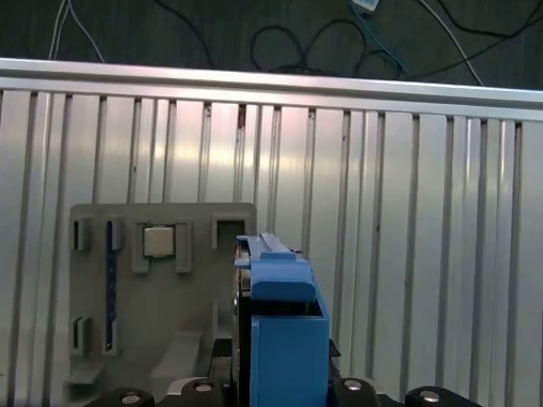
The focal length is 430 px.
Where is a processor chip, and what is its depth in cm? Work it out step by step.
Position in the image: (157, 241)
Opposite edges: (159, 226), (159, 257)
Apparent span = 257 − 226 = 31 px
Real span ≈ 3.4 cm
Distance = focal length × real span ÷ apparent span = 430 × 3.4 ÷ 31 = 47.2 cm
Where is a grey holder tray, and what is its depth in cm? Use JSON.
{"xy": [161, 319], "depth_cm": 46.8}
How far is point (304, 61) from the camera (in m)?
1.344
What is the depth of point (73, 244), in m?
0.447
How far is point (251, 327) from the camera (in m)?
0.120
